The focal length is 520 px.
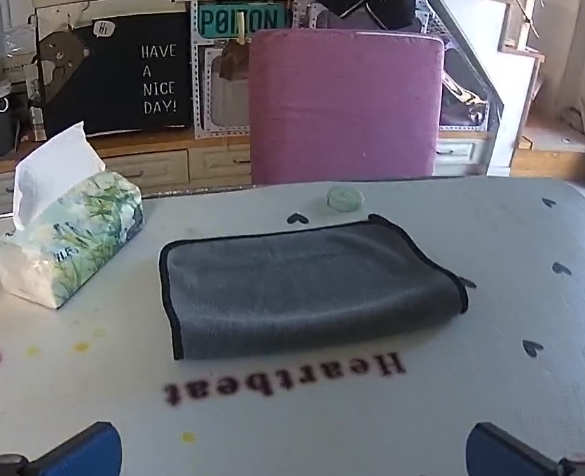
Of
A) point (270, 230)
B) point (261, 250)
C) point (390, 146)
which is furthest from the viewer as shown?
point (390, 146)

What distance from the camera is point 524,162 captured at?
253.1cm

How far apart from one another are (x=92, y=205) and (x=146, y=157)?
1589 mm

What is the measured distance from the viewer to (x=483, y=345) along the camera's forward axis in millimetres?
501

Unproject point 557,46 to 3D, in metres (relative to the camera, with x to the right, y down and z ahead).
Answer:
(1.567, -1.193, 2.703)

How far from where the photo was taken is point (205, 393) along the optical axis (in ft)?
1.419

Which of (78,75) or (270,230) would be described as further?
(78,75)

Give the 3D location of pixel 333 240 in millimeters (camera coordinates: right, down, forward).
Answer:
(49, 2, 625)

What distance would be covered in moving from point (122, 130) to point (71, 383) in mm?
1798

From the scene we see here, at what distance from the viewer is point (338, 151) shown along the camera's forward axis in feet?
6.424

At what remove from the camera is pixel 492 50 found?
215.7 cm

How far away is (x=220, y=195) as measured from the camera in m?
0.716

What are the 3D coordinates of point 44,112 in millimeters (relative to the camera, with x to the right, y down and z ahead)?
(-1011, -541, 1942)

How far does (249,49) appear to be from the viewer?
188.1 centimetres

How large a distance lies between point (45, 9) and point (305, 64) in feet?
3.364

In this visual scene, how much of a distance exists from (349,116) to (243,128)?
1.452ft

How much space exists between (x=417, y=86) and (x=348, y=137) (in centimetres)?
34.8

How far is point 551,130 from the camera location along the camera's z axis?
2.711m

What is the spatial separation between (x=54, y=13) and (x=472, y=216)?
1761 millimetres

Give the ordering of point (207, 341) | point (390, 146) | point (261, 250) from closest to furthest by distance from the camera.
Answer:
1. point (207, 341)
2. point (261, 250)
3. point (390, 146)

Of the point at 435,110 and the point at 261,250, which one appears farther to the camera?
the point at 435,110

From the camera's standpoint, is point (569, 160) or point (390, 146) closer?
point (390, 146)

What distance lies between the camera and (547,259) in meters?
0.645
